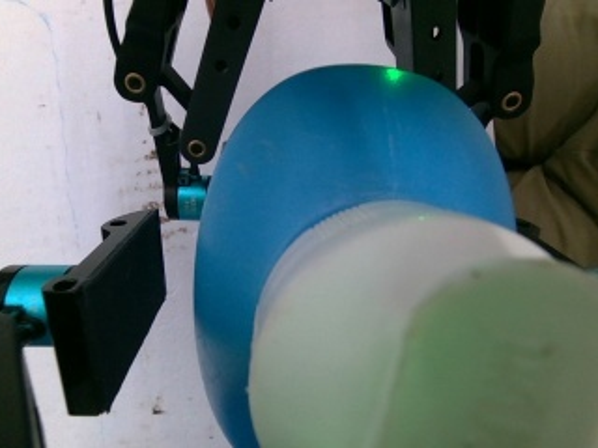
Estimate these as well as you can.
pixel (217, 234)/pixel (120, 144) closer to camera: pixel (217, 234)
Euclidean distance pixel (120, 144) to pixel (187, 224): 7.1 centimeters
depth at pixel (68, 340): 8.3 centimeters
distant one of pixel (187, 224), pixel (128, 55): pixel (187, 224)
